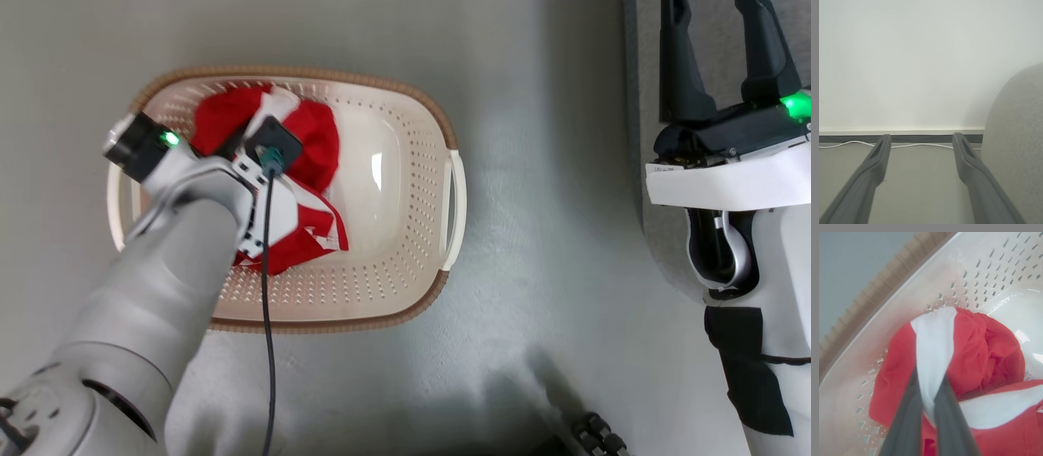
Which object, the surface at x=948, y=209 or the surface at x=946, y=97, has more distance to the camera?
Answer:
The surface at x=946, y=97
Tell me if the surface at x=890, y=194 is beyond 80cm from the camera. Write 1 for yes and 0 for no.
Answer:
0
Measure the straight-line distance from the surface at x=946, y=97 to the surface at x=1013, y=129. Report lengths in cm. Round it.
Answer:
Approx. 29cm
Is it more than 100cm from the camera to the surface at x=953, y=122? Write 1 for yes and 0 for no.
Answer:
0
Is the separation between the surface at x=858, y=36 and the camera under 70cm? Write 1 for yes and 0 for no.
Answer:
1
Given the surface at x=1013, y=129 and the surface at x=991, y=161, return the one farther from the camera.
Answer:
The surface at x=991, y=161
